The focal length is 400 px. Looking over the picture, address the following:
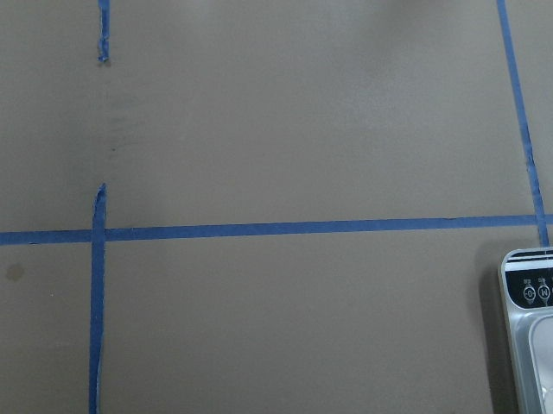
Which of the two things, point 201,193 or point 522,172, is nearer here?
point 201,193

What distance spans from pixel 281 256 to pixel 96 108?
7.85 inches

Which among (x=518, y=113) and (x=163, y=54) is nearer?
(x=163, y=54)

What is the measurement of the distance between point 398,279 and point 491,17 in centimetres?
29.5

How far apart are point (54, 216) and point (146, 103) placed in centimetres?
11.9

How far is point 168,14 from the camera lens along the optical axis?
36.3 centimetres

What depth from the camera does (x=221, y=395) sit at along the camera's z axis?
0.31 m

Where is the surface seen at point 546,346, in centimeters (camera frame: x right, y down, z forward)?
(22.2, 11.3, 32.8)

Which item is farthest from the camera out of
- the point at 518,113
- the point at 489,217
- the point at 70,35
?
the point at 518,113

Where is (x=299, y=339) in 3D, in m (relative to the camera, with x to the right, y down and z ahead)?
(0.018, 0.107, 0.330)

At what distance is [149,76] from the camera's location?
350 mm

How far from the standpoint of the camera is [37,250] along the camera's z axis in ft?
1.02

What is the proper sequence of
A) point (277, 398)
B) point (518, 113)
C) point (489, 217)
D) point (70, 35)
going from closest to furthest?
point (277, 398) → point (70, 35) → point (489, 217) → point (518, 113)

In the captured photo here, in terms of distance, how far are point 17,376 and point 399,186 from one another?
343 millimetres

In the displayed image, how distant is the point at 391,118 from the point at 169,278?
0.25 meters

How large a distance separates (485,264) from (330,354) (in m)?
0.17

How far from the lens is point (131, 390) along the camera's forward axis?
11.94 inches

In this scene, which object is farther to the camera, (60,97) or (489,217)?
(489,217)

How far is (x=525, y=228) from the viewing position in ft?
1.25

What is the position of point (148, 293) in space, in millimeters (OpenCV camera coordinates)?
(-102, 67, 318)

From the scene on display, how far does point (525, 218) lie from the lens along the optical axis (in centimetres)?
38.3

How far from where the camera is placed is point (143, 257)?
0.32 meters

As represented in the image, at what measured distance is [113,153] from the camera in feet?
1.09
